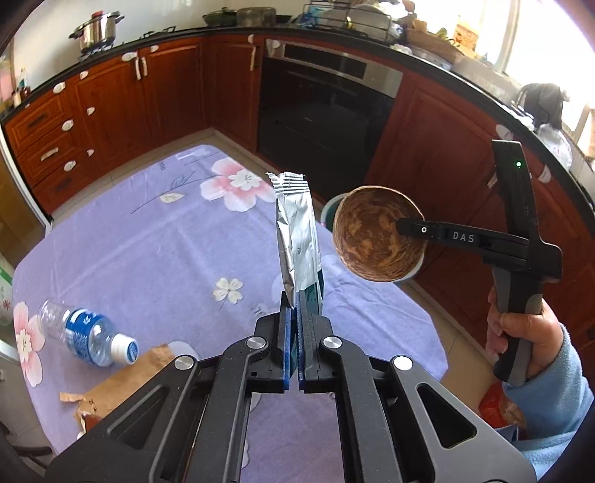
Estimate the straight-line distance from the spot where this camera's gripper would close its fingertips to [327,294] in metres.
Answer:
0.17

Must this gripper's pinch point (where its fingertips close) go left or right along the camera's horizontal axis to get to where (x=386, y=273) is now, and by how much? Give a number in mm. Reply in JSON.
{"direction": "right", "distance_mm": 101}

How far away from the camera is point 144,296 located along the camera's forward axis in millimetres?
253

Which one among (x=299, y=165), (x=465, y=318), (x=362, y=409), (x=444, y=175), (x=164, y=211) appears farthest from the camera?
(x=299, y=165)

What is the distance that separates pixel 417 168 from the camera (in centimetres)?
58.3

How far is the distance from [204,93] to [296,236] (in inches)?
56.89

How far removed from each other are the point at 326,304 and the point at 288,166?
876 mm

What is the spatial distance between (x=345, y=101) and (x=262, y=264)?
2.047ft

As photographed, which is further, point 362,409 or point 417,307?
point 417,307

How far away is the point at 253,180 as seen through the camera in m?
0.41

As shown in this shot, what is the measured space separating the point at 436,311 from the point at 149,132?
5.744 ft

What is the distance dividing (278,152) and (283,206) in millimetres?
992

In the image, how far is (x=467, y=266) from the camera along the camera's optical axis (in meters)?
0.59

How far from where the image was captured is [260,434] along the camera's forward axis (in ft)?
0.58

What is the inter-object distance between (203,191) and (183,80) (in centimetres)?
111.6

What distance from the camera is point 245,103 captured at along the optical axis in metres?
0.98

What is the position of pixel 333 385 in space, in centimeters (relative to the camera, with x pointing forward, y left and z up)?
(6.1, -1.3, -4.5)

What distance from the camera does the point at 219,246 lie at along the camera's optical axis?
316 millimetres

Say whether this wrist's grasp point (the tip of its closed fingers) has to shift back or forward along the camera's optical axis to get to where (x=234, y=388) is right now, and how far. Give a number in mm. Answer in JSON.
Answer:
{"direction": "back", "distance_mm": 80}

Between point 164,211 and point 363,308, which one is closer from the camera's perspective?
point 363,308

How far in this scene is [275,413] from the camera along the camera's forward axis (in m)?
0.19

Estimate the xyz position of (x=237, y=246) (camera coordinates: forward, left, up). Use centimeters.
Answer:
(32.0, 7.7, -0.7)

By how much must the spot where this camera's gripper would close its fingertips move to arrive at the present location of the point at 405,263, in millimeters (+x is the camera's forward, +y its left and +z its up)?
(96, -124, 11)

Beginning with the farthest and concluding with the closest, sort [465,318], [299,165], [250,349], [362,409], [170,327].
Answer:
1. [299,165]
2. [465,318]
3. [170,327]
4. [250,349]
5. [362,409]

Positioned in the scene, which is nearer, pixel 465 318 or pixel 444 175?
pixel 444 175

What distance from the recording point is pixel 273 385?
0.196ft

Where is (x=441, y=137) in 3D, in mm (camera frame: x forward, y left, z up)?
(471, -405, 279)
